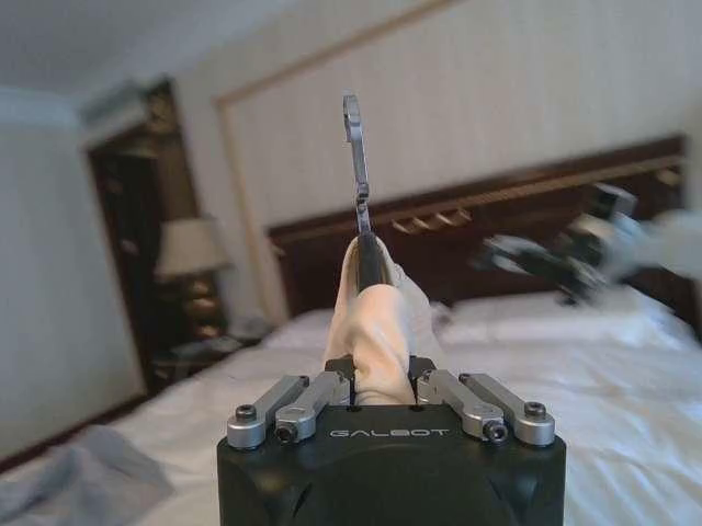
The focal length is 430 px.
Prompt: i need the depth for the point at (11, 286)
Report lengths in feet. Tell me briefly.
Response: From the viewpoint of this photo, the point at (11, 286) is 9.6 ft away.

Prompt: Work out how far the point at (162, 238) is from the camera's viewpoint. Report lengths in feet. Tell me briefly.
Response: In camera coordinates, the point at (162, 238) has a depth of 11.8 ft.

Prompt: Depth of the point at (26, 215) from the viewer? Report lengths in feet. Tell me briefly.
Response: In this image, the depth of the point at (26, 215) is roughly 10.0 ft.

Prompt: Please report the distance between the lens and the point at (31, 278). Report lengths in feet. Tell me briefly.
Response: The point at (31, 278) has a depth from the camera of 9.9 ft.

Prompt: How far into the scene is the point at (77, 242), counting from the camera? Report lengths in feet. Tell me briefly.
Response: The point at (77, 242) has a depth from the camera of 10.9 ft.

